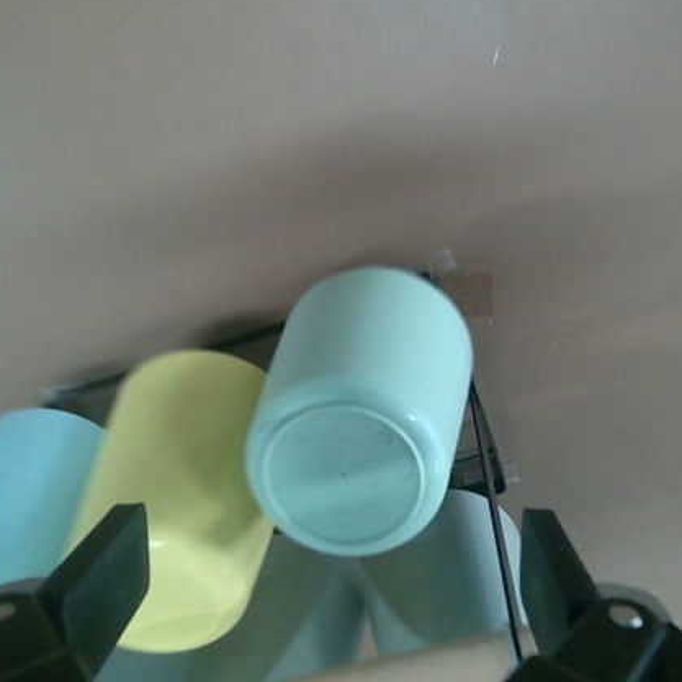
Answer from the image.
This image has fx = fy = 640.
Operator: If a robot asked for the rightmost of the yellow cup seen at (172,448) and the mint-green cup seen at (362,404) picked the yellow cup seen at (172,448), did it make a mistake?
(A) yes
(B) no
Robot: (A)
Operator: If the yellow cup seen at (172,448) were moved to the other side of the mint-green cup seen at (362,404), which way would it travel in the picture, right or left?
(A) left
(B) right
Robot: (B)
